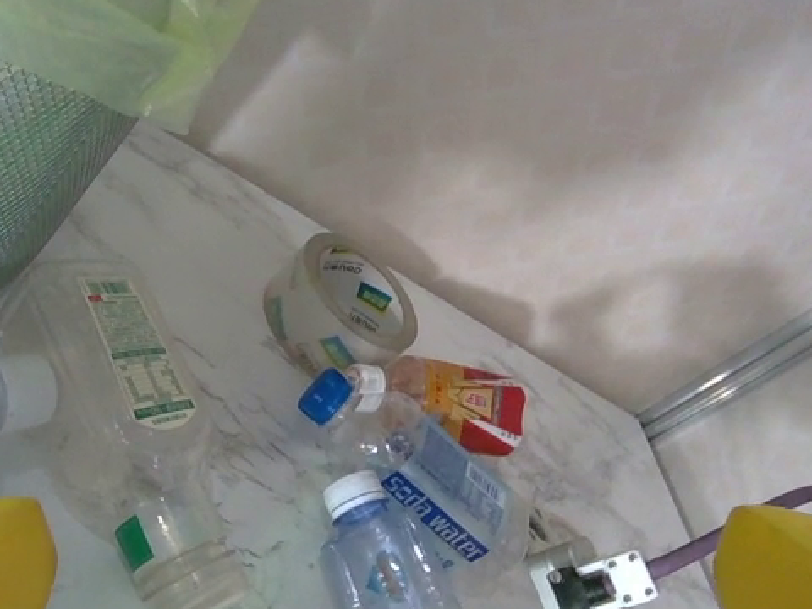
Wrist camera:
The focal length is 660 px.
the red-label bottle depth value (centimetres): 44.2
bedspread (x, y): bedspread not visible
